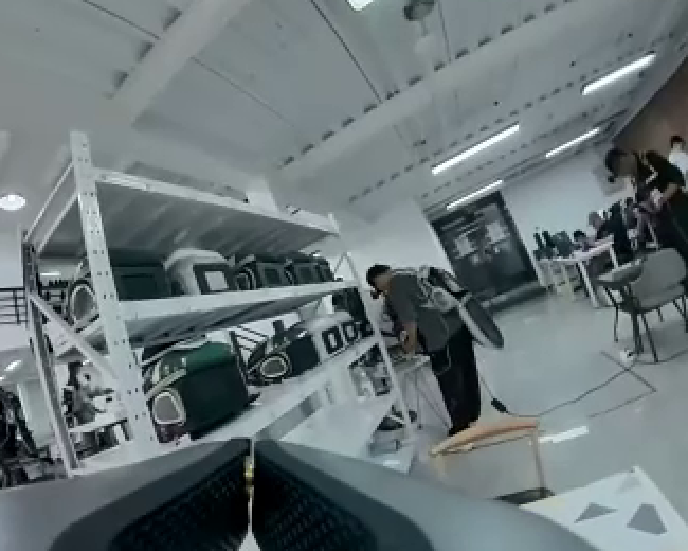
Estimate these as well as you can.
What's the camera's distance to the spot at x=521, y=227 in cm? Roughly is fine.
484 cm
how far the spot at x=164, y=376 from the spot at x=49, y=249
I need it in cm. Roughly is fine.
72 cm
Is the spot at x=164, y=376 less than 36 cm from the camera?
no
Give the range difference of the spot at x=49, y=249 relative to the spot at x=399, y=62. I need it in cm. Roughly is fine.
-153 cm
